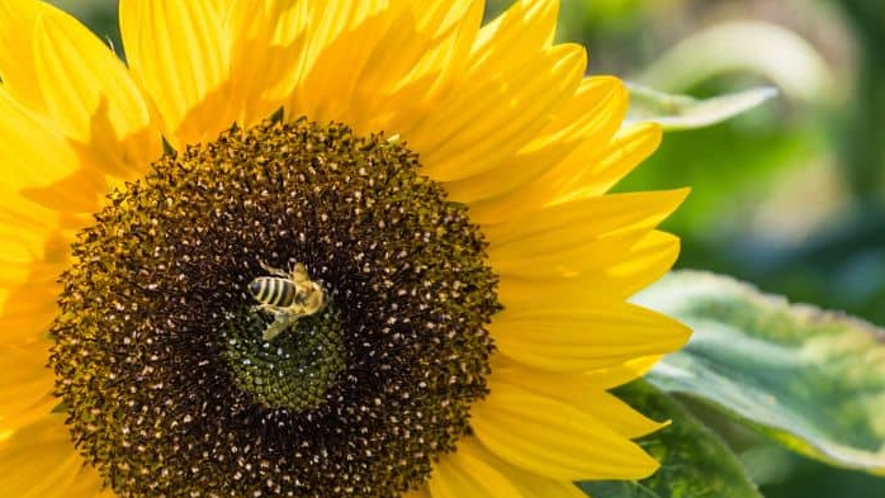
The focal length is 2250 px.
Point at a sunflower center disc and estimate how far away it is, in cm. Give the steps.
Location: (288, 387)
Endpoints: (72, 435), (477, 228)
Apparent span = sqrt((477 - 72)**2 + (435 - 228)**2) = 455 px
True span ~ 7.9 cm
Depth = focal length * true span / apparent span = 2250 * 7.9 / 455 = 39.1 cm
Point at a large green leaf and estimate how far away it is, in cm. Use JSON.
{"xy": [828, 379], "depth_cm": 41.0}
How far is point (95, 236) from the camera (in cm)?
38.4
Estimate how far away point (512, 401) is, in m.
0.385
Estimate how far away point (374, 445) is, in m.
0.393
